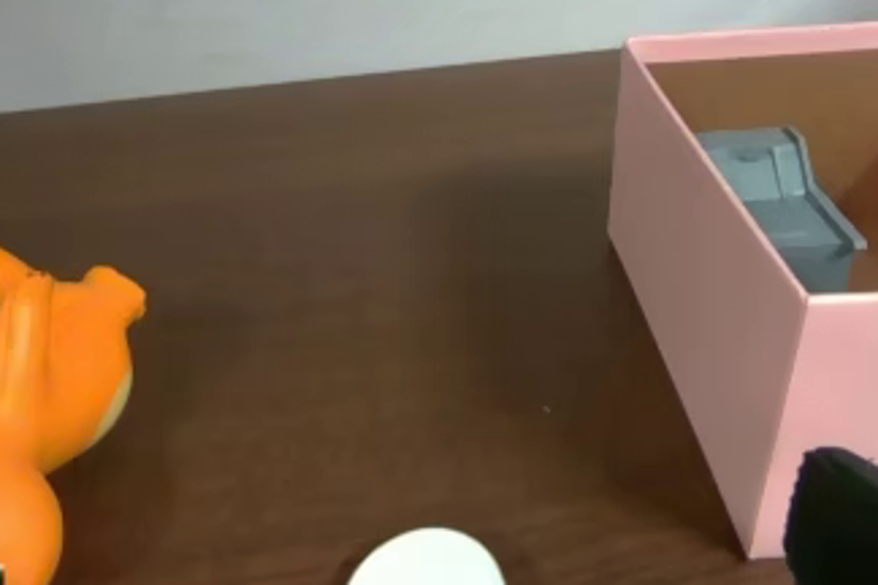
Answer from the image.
Which way should the camera pan to push the orange toy further from the centre of the view, left or right? Right.
Would the orange toy sit on the left once the photo is rotated through 180 degrees? No.
